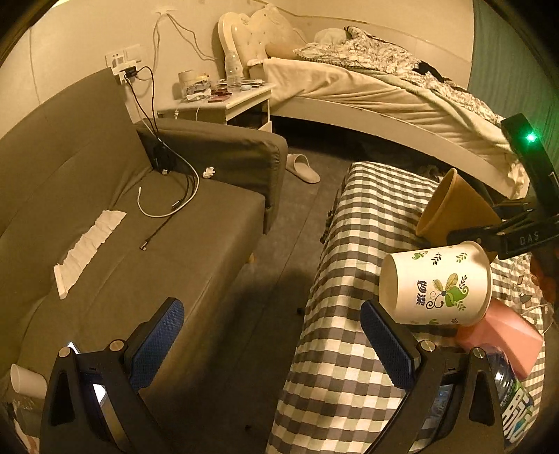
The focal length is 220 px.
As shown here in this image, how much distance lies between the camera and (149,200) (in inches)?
21.90

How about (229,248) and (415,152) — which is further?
(415,152)

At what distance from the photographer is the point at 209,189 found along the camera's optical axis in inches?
22.65

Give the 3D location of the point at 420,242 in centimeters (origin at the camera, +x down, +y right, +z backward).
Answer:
(0.2, 16.2, -19.4)

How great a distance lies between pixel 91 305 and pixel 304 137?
151.3cm

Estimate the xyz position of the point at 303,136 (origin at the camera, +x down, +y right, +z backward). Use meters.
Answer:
(-0.738, 0.229, -1.391)

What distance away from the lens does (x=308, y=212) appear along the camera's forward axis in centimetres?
93.5

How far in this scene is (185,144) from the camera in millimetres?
577

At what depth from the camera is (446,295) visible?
102mm

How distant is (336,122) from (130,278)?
3.815 ft

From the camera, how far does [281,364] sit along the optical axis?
0.559 meters

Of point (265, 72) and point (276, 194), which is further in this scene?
point (265, 72)

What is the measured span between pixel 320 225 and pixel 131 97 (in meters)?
0.952

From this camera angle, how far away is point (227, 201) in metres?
0.546

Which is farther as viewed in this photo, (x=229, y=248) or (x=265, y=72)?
(x=265, y=72)

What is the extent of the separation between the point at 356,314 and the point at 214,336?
56.6 cm

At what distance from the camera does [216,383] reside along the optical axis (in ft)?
1.682

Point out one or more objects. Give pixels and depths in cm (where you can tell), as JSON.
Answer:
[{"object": "pink box", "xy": [503, 339]}, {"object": "grey sofa", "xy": [105, 210], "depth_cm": 53.9}, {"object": "bed", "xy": [384, 94], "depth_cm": 79.8}, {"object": "plastic bottle", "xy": [514, 395]}]
